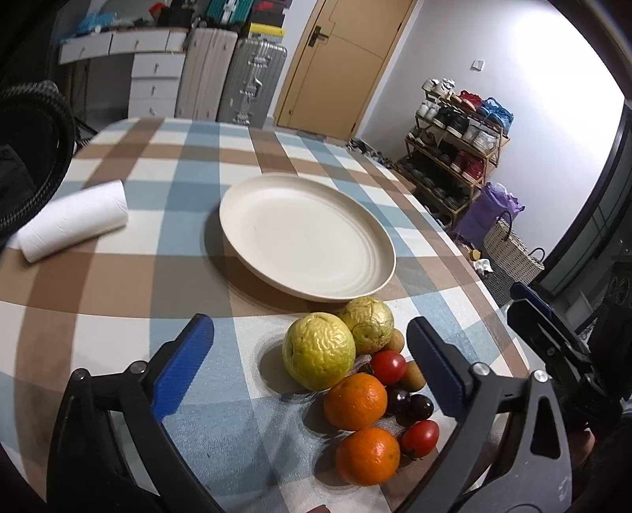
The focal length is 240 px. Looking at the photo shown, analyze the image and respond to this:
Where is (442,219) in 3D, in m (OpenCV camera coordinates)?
(1.091, -0.238, 1.773)

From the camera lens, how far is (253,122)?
176.1cm

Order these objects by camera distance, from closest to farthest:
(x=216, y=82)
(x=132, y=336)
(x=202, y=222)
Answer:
(x=132, y=336), (x=202, y=222), (x=216, y=82)

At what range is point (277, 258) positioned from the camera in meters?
0.28

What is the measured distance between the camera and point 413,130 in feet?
6.14

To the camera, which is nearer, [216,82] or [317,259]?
[317,259]

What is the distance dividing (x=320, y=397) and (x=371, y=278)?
170 millimetres

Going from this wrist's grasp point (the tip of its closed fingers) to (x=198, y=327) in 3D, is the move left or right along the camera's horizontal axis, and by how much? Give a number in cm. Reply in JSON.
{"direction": "left", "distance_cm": 4.8}

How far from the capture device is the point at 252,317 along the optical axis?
223 mm

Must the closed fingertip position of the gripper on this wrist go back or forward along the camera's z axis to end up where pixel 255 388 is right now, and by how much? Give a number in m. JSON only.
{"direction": "forward", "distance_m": 0.043}

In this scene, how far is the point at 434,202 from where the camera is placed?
1.80 meters

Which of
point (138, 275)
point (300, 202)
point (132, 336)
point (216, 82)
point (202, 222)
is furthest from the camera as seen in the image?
point (216, 82)

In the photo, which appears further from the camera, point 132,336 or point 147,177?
point 147,177

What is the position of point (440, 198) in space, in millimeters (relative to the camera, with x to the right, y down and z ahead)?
(1052, -401, 1721)

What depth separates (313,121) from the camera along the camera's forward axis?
8.574ft

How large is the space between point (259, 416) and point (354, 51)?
9.976 feet

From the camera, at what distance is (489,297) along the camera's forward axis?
41.5cm

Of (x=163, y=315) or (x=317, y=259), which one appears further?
(x=317, y=259)

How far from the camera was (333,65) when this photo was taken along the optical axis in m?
2.12

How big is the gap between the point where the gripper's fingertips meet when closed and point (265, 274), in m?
0.10

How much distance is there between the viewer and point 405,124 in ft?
7.62

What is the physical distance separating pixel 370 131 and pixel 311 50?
51.06 inches

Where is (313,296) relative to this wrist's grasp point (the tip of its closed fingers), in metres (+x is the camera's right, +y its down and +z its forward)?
(0.004, 0.011, 0.097)

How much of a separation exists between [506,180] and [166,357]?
2224 mm

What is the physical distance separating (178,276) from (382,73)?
312.7cm

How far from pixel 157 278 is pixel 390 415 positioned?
0.27 metres

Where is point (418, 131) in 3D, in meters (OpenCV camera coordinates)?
(0.980, -1.054, 1.855)
